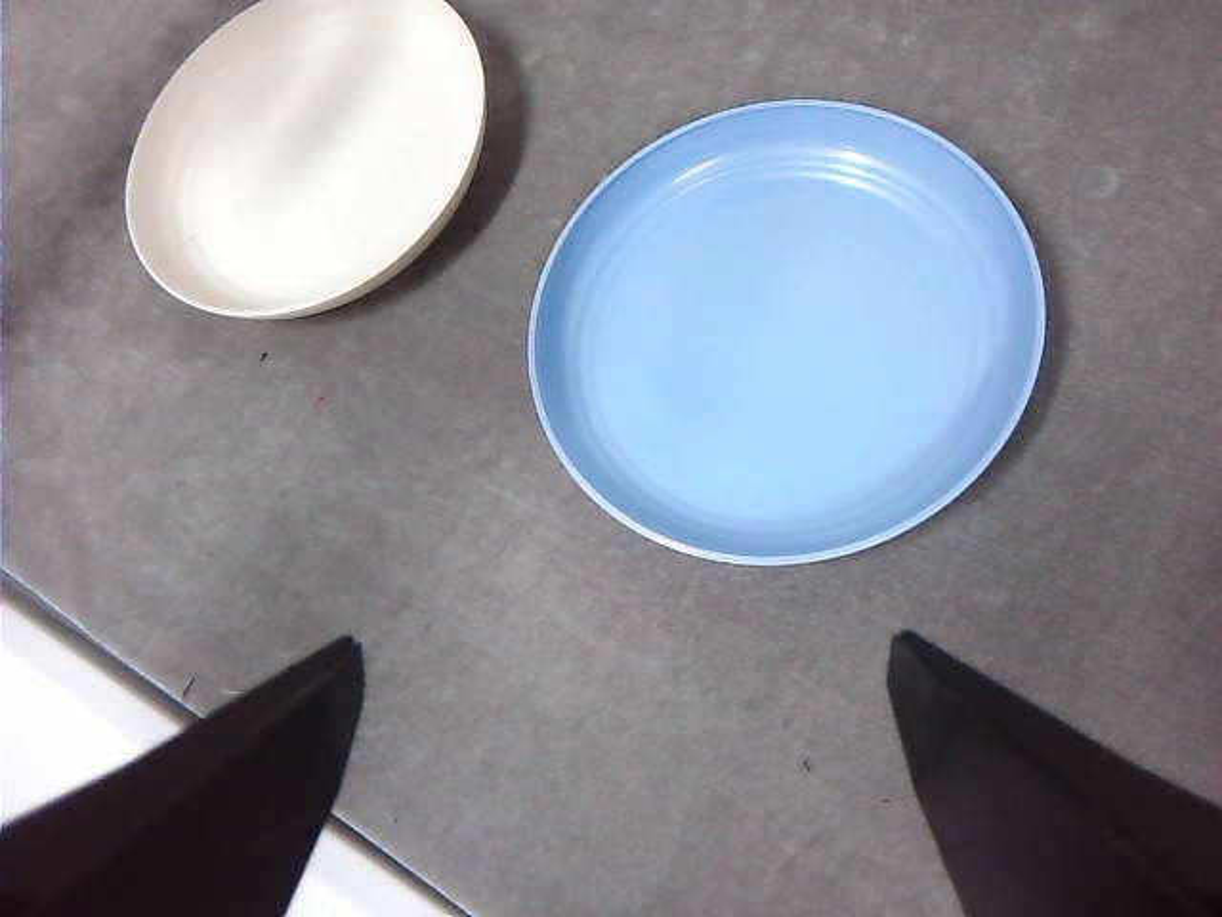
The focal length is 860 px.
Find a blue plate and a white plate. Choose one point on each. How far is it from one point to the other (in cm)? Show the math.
Blue plate: pixel (785, 325), depth ~ 35.9 cm
White plate: pixel (304, 153), depth ~ 44.7 cm
Difference in the image plane ~ 25.4 cm
Depth difference = 44.7 - 35.9 = 8.8 cm
Distance = sqrt(difference in the image plane**2 + depth difference**2) = sqrt(25.4**2 + 8.8**2) = 26.9 cm
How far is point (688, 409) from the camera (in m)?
0.358
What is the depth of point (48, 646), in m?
0.403
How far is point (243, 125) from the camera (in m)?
0.463
